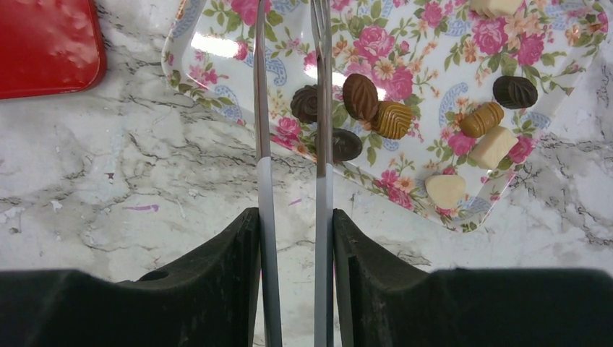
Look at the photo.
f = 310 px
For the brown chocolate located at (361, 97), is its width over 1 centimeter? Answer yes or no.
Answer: Yes
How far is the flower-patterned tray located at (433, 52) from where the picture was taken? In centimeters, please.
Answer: 24.6 centimeters
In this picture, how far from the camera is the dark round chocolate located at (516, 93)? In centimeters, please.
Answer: 25.2 centimeters
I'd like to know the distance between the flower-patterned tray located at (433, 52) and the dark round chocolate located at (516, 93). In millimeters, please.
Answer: 77 millimeters
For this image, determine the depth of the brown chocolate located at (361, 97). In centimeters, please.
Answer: 23.2 centimeters
